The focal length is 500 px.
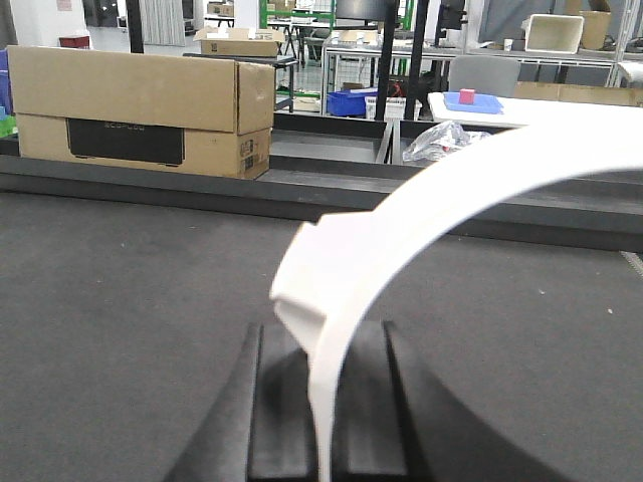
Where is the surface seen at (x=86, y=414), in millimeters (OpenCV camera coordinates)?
(-245, 199, 530)

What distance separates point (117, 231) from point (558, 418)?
0.747 meters

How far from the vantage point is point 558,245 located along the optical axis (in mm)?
907

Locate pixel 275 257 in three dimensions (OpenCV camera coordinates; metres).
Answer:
(-0.074, 0.055, 0.836)

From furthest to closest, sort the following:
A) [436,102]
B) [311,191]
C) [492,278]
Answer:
[436,102] > [311,191] > [492,278]

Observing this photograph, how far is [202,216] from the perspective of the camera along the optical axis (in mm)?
973

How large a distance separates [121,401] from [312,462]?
54.5cm

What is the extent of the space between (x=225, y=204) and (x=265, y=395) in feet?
3.022

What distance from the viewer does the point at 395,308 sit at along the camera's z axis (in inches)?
28.24

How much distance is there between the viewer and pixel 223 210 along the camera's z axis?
39.08 inches

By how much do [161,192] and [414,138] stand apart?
1046 mm

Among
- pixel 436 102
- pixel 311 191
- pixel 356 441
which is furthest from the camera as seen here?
pixel 436 102

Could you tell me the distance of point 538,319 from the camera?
0.705 meters

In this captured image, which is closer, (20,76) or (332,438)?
(332,438)

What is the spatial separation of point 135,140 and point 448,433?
0.999 metres

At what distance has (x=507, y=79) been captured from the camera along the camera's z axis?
8.568ft

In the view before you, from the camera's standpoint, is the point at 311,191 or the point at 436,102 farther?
the point at 436,102

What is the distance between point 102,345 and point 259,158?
57.0cm

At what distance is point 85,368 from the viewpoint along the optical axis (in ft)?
1.941

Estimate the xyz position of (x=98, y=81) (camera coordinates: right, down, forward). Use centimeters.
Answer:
(-41.4, -26.8, 94.3)

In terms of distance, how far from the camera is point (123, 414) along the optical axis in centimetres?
53.1

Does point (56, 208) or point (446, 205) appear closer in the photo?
point (446, 205)

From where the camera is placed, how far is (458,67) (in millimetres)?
2650
